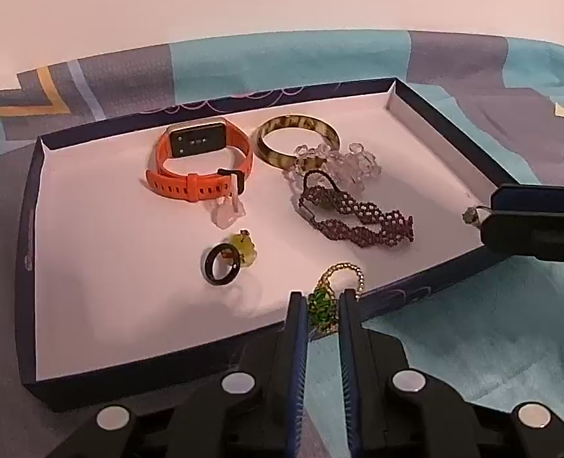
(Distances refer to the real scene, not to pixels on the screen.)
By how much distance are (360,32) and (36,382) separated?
40.3 centimetres

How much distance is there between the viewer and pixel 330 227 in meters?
0.241

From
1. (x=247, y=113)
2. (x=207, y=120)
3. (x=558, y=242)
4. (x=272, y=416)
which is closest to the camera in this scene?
(x=272, y=416)

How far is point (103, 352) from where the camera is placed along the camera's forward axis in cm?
17.7

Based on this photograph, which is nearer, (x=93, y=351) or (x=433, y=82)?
(x=93, y=351)

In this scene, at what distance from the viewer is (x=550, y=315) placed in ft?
0.660

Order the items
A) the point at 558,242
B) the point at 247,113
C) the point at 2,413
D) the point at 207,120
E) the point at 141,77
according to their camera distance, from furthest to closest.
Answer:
the point at 141,77, the point at 247,113, the point at 207,120, the point at 2,413, the point at 558,242

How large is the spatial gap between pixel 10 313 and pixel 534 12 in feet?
2.177

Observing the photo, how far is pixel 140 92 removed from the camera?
333 millimetres

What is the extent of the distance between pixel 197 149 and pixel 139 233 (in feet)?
0.266

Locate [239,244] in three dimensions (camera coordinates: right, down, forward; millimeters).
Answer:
(-23, 8, 218)

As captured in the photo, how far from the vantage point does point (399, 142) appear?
1.021ft

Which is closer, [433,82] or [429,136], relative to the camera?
[429,136]

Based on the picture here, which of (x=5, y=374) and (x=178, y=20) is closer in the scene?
(x=5, y=374)

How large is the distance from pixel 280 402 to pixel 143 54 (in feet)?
1.072

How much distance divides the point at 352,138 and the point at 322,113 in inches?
1.39

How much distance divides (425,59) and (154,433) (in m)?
0.453

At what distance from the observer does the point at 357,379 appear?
0.083 meters

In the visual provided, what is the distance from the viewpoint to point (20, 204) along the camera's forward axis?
23.8 centimetres

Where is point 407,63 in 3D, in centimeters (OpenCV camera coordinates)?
(13.7, -18.2, 40.7)

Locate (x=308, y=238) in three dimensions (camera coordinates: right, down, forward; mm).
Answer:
(15, 5, 236)

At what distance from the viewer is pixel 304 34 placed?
36.3 centimetres

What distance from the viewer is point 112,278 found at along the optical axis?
207 millimetres
